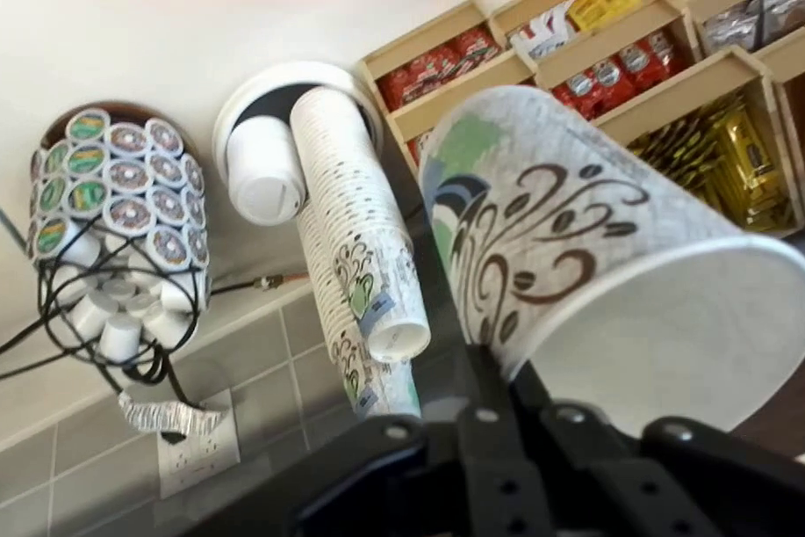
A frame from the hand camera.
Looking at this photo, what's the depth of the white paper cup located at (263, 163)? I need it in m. 0.740 m
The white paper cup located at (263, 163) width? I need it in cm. 8.3 cm
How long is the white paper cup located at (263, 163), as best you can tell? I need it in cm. 13.1 cm
